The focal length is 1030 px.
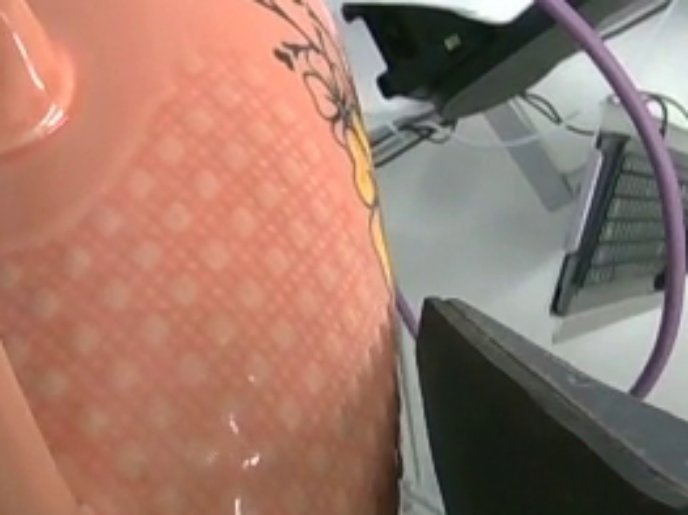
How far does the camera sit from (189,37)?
119mm

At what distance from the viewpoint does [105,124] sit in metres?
0.109

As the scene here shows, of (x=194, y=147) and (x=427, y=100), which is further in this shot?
(x=427, y=100)

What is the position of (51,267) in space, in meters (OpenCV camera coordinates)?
(-0.030, 0.001, 0.102)

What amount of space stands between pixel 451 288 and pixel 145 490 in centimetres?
120.9

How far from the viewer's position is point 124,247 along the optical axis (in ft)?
0.345

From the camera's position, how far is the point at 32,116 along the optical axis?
0.106 m

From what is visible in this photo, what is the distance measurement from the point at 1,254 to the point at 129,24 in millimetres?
32

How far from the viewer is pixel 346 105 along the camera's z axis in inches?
5.58

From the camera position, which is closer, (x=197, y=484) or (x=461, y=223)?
(x=197, y=484)

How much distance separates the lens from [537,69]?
0.511 m

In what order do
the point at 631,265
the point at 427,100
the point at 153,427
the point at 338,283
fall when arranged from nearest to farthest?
the point at 153,427 < the point at 338,283 < the point at 427,100 < the point at 631,265

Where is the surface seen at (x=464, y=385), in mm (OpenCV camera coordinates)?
(14, 15, 130)

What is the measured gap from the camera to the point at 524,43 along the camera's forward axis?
483mm

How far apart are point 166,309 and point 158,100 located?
0.080ft

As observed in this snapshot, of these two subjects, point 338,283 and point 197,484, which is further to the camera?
point 338,283

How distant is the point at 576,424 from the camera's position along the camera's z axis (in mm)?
100

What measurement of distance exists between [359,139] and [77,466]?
0.064 m

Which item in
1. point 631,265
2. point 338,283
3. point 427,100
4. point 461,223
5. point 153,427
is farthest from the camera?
point 461,223

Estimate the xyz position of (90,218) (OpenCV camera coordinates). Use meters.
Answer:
(-0.027, -0.004, 0.105)

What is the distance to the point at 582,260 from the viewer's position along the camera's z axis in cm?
81.8

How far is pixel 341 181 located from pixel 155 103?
28 mm
